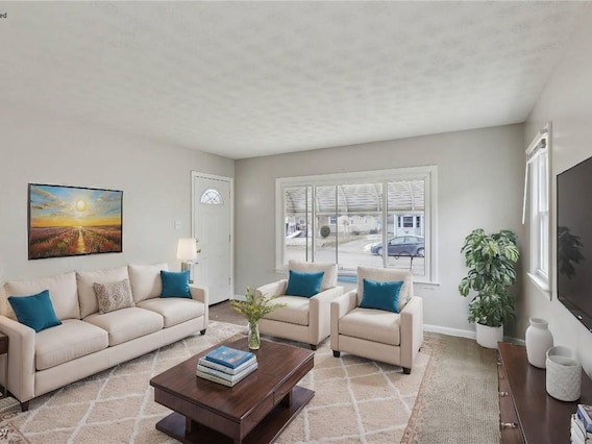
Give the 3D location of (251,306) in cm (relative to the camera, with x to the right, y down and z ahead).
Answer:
(-37, 71, 283)

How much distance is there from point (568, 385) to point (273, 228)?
14.9 ft

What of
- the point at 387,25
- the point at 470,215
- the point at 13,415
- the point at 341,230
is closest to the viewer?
the point at 387,25

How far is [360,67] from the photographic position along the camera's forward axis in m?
2.62

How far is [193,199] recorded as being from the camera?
5364 millimetres

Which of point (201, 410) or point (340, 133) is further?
point (340, 133)

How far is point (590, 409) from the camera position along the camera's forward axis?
1.45 metres

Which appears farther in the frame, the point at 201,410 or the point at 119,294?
the point at 119,294

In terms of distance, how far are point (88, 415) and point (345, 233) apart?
3.90 metres

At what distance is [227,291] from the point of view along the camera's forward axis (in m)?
6.14

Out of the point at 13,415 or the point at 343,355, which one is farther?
the point at 343,355

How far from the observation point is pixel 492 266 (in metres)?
3.90

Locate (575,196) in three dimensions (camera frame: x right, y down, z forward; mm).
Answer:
(1533, -140, 1932)

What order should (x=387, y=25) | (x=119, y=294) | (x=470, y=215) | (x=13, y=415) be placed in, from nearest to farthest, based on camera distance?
(x=387, y=25)
(x=13, y=415)
(x=119, y=294)
(x=470, y=215)

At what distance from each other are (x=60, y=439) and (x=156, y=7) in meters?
2.84

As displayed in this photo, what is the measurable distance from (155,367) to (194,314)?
820 mm

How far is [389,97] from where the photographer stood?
129 inches

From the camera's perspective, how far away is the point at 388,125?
13.7 ft

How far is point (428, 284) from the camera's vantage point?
4.65 meters

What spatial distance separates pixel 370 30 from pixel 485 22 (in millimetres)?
663

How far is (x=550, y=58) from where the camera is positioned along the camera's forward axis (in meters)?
2.52

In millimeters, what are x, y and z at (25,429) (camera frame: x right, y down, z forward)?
(-1938, 1489, 2374)

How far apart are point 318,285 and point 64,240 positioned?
301 cm
